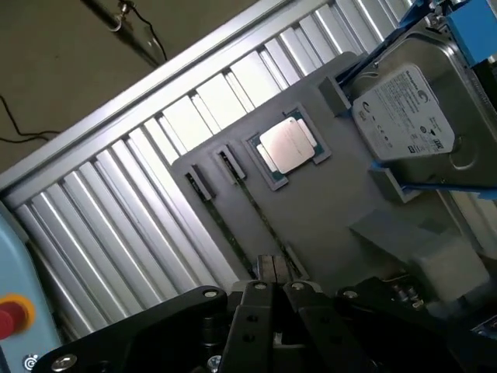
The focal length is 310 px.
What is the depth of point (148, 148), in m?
0.303
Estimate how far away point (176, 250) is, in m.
0.310
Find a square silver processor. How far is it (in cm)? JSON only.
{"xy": [287, 145], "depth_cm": 27.9}
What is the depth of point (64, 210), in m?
0.309
